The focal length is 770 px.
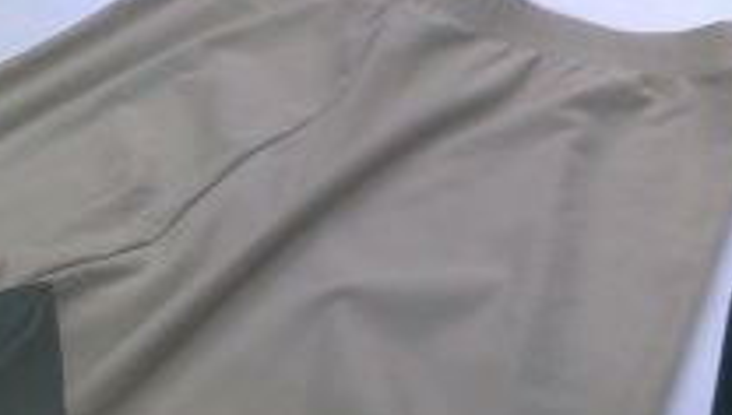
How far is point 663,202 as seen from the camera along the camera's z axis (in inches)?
10.10

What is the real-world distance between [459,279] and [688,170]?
0.095 m

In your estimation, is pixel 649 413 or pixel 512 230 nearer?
pixel 649 413

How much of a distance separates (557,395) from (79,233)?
6.32 inches

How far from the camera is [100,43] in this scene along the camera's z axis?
35.8 cm

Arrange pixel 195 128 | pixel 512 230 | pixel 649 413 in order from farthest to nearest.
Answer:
pixel 195 128
pixel 512 230
pixel 649 413

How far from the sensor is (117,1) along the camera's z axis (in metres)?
0.383

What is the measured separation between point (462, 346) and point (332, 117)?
0.118m

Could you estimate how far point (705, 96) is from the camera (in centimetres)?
30.3

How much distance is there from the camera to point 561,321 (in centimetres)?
21.7

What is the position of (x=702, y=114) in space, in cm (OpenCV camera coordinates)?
(12.4, -3.4, 29.5)

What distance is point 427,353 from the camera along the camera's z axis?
0.686 ft

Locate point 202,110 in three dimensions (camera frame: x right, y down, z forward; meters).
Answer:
(-0.066, -0.038, 0.307)

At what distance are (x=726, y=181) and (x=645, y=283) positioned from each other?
0.060 meters

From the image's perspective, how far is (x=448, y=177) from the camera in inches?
10.58

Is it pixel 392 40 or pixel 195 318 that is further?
pixel 392 40

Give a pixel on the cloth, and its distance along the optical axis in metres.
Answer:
(367,198), 0.262 metres

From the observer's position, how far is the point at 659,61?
1.057 feet
